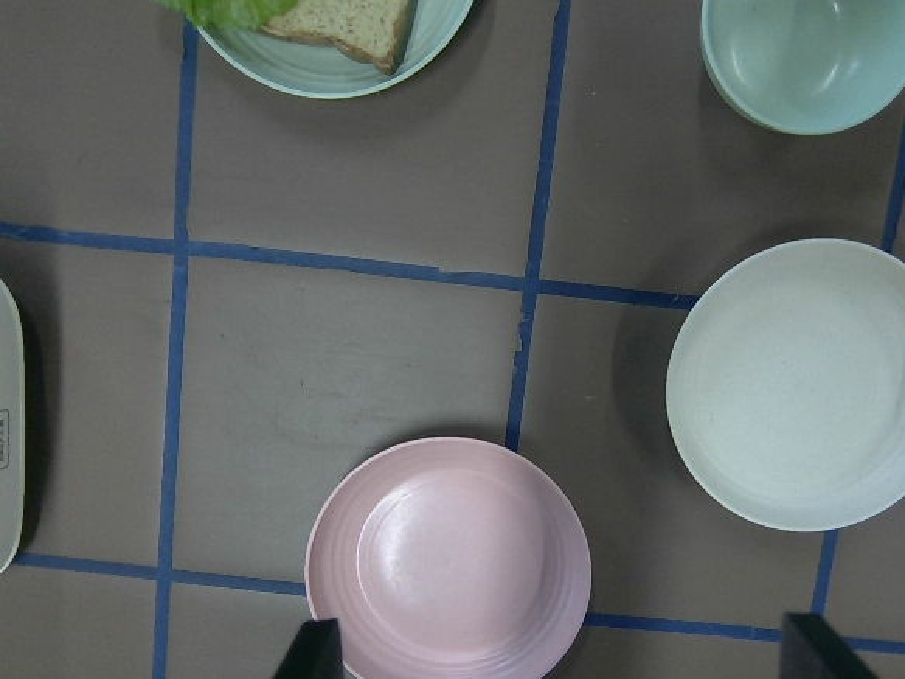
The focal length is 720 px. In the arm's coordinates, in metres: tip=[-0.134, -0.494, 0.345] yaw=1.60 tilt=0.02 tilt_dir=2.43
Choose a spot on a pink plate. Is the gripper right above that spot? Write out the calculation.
Pink plate: pixel (447, 571)
Spot straight below the gripper: (515, 405)
Offset right in the picture ≈ -0.052 m
Offset up in the picture ≈ -0.123 m
Picture right, in the arm's axes = (cos(yaw), sin(yaw)) = (cos(1.60), sin(1.60)) = (-0.029, 1.000)
Picture up, in the arm's axes = (-sin(yaw), cos(yaw)) = (-1.000, -0.029)
Move = offset right × picture right + offset up × picture up = -0.052 × (-0.029, 1.000) + (-0.123) × (-1.000, -0.029) = (0.125, -0.048) m
New position = tip + move = (-0.134, -0.494) + (0.125, -0.048) = (-0.009, -0.542) m
Length of the move = √(0.125² + (-0.048)²) = 0.134 m
Lined up (within 0.02 m)? 0.134 ≥ 0.02, so no
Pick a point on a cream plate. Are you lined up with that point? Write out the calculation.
Cream plate: pixel (814, 384)
Spot straight below the gripper: (515, 405)
Offset right in the picture ≈ 0.211 m
Offset up in the picture ≈ 0.012 m
Picture right, in the arm's axes = (cos(yaw), sin(yaw)) = (cos(1.60), sin(1.60)) = (-0.029, 1.000)
Picture up, in the arm's axes = (-sin(yaw), cos(yaw)) = (-1.000, -0.029)
Move = offset right × picture right + offset up × picture up = 0.211 × (-0.029, 1.000) + 0.012 × (-1.000, -0.029) = (-0.018, 0.211) m
New position = tip + move = (-0.134, -0.494) + (-0.018, 0.211) = (-0.152, -0.283) m
Length of the move = √((-0.018)² + 0.211²) = 0.212 m
Lined up (within 0.02 m)? 0.212 ≥ 0.02, so no
